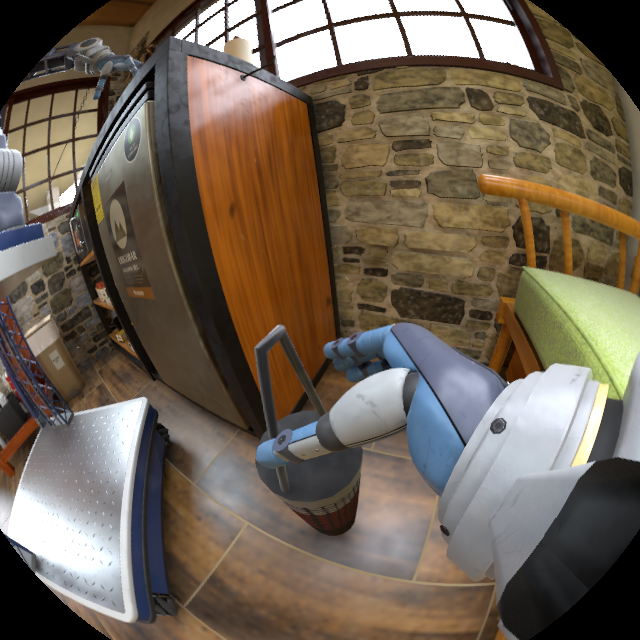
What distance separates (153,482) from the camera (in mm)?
352

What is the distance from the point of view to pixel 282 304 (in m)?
0.519

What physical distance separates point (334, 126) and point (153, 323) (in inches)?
29.28

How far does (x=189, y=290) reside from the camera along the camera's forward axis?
328mm

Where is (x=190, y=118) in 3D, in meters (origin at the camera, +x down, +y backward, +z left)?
(-0.304, -0.212, 0.195)

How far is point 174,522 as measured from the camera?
330 millimetres

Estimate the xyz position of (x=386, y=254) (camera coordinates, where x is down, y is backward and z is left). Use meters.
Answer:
(-0.203, -0.675, -0.206)

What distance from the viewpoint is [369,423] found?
0.075 meters

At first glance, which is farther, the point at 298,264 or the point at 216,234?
the point at 298,264

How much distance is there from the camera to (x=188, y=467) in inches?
19.10

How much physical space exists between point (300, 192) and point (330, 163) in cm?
18.8

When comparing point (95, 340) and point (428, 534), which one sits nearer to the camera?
point (428, 534)

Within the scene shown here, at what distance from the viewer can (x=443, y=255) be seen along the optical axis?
0.597 metres

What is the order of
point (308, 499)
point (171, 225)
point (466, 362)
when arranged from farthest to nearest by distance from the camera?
1. point (171, 225)
2. point (308, 499)
3. point (466, 362)

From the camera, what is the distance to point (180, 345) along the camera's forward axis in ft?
1.458

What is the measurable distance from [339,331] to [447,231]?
1.723 feet

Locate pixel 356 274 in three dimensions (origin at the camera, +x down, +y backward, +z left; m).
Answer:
(-0.152, -0.753, -0.122)

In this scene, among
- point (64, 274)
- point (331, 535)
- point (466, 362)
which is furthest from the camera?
point (64, 274)

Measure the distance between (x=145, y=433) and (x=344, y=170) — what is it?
920 millimetres

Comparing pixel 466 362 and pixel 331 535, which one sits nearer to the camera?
pixel 466 362

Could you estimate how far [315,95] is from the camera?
1.554 ft

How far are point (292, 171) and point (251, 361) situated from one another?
0.449 m

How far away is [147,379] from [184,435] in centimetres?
46.1
